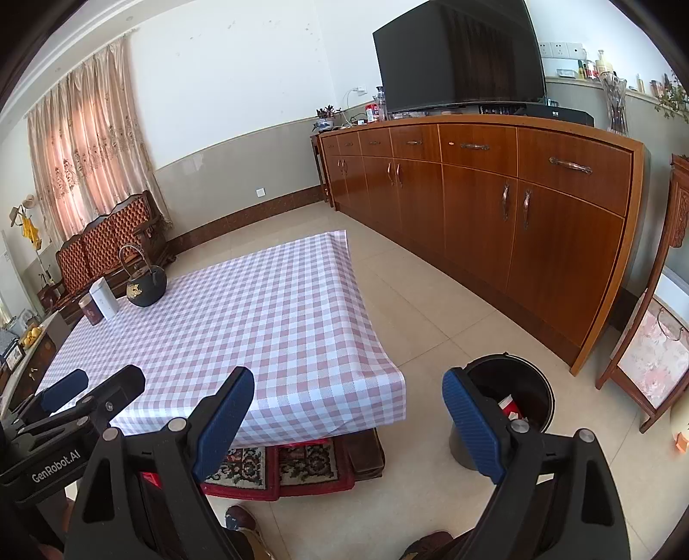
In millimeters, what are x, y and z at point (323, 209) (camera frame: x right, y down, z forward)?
(-241, -894, 2602)

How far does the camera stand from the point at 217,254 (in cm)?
216.0

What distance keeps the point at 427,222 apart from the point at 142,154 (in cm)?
279.5

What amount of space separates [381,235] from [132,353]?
5.319 ft

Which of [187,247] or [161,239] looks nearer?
[161,239]

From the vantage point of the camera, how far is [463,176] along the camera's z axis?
87.1cm

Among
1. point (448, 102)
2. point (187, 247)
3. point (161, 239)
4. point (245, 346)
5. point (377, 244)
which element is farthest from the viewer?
point (187, 247)

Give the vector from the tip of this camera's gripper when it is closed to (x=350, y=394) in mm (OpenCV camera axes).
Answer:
(3, 87, 188)

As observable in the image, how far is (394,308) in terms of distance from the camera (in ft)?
3.727

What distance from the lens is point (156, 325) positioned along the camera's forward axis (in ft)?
1.733

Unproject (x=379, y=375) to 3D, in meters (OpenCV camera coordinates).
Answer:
(0.041, 0.100, 0.324)

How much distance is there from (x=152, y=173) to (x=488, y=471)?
3.144m

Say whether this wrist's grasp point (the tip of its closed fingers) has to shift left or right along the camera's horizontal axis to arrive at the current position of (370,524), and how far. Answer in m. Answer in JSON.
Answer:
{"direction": "right", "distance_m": 0.057}

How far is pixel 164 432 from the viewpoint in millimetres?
65

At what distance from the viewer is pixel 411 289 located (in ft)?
4.022

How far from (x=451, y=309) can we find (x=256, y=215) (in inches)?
93.61

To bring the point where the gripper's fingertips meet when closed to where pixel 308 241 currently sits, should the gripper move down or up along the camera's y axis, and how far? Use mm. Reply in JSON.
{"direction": "up", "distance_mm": 189}

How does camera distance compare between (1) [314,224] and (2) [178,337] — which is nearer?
(2) [178,337]

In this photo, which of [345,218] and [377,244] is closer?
[377,244]

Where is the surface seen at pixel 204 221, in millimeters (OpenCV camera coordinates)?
(-1559, -817, 2506)

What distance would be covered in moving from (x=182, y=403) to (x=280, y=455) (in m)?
0.357

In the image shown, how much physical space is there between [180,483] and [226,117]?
9.821ft

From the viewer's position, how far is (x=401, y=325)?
1038mm

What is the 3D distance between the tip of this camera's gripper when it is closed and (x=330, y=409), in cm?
22.8

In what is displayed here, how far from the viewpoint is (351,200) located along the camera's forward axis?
2.034 meters

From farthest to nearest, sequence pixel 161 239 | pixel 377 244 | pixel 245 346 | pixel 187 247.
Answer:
1. pixel 187 247
2. pixel 161 239
3. pixel 377 244
4. pixel 245 346

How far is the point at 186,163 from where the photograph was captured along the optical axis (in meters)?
2.112
